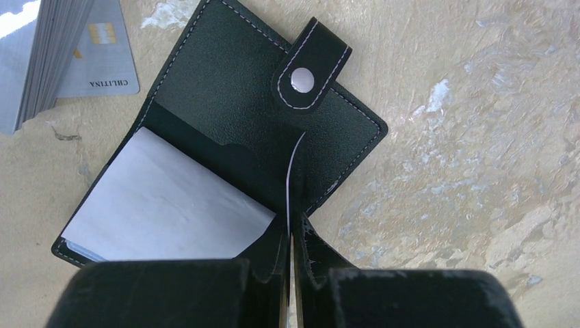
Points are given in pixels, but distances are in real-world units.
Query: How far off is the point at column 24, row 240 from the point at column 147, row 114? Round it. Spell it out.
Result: twelve centimetres
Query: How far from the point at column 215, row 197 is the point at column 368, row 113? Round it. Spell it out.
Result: nine centimetres
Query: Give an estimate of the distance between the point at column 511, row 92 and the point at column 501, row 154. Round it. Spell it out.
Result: three centimetres
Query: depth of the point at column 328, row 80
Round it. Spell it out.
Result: twelve centimetres
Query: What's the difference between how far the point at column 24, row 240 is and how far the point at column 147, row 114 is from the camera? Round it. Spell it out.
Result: three centimetres
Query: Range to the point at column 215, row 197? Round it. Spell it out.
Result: fifteen centimetres
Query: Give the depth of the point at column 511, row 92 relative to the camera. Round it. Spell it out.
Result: fifteen centimetres
